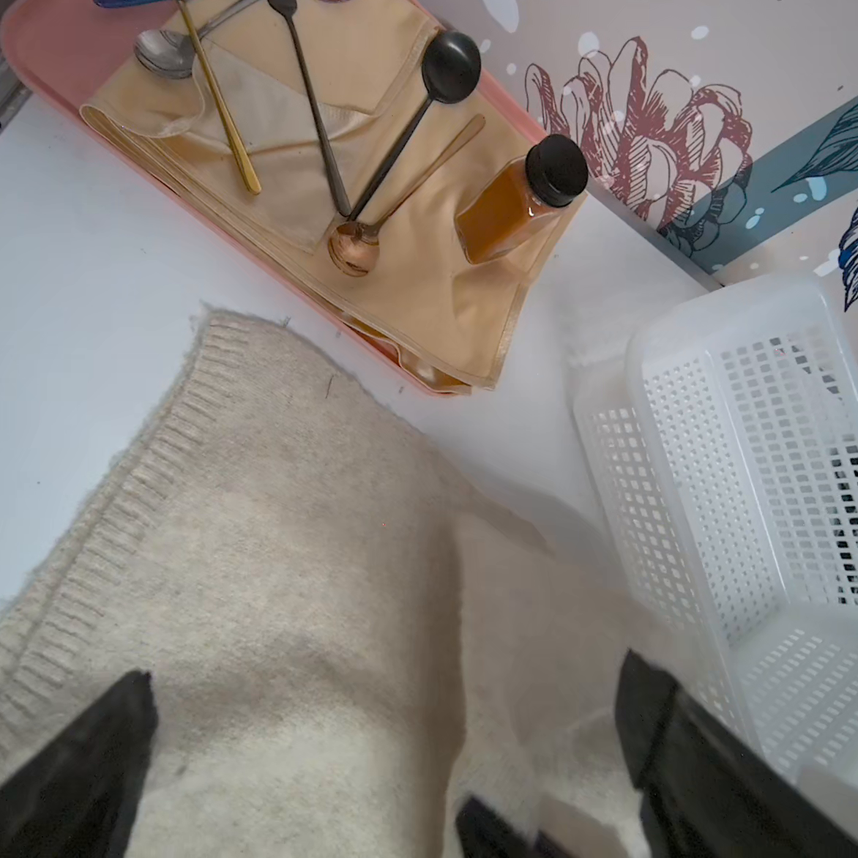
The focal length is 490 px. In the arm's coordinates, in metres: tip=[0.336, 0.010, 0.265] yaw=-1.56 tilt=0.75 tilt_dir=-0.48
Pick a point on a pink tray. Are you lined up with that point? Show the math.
Pink tray: at (45, 32)
Spot straight below the gripper: (236, 559)
Error right in the image ~ -0.134 m
Error up in the image ~ 0.312 m
Image right, in the arm's axes = (cos(yaw), sin(yaw)) = (cos(-1.56), sin(-1.56)) = (0.011, -1.000)
Image up, in the arm's axes = (-sin(yaw), cos(yaw)) = (1.000, 0.011)
Move = error right * image right + error up * image up = -0.134 * (0.011, -1.000) + 0.312 * (1.000, 0.011) = (0.311, 0.137) m
New position = tip + move = (0.336, 0.010) + (0.311, 0.137) = (0.647, 0.147) m
Length of the move = sqrt(0.311**2 + 0.137**2) = 0.340 m
Lined up (within 0.02 m)? 0.340 >= 0.02, so no
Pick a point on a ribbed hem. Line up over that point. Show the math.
Ribbed hem: at (115, 512)
Spot straight below the gripper: (236, 559)
Error right in the image ~ -0.073 m
Error up in the image ~ 0.029 m
Image right, in the arm's axes = (cos(yaw), sin(yaw)) = (cos(-1.56), sin(-1.56)) = (0.011, -1.000)
Image up, in the arm's axes = (-sin(yaw), cos(yaw)) = (1.000, 0.011)
Move = error right * image right + error up * image up = -0.073 * (0.011, -1.000) + 0.029 * (1.000, 0.011) = (0.028, 0.073) m
New position = tip + move = (0.336, 0.010) + (0.028, 0.073) = (0.364, 0.083) m
Length of the move = sqrt(0.028**2 + 0.073**2) = 0.078 m
Already lined up (within 0.02 m)? 0.078 >= 0.02, so no
